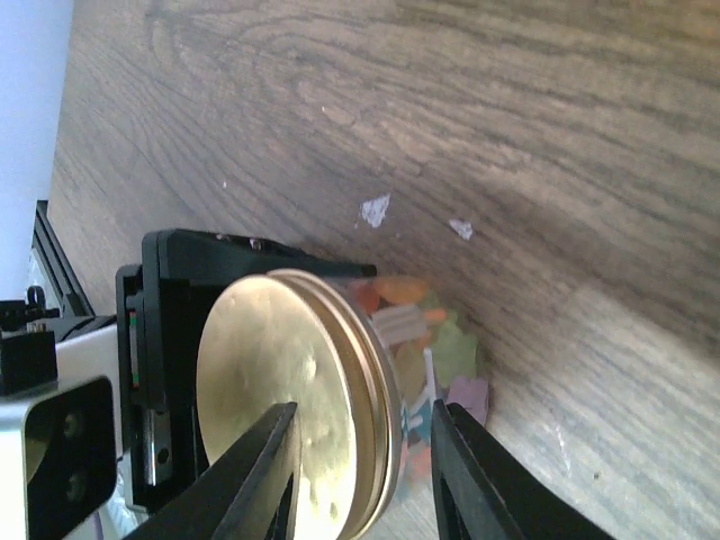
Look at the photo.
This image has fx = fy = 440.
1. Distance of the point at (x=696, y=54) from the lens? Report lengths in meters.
0.112
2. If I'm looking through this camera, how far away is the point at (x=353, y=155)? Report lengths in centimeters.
19.4
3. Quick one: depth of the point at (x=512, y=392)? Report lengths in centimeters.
14.7
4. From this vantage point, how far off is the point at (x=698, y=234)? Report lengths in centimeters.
11.2
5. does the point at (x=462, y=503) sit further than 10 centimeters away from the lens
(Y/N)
N
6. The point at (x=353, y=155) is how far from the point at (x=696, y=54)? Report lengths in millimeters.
121
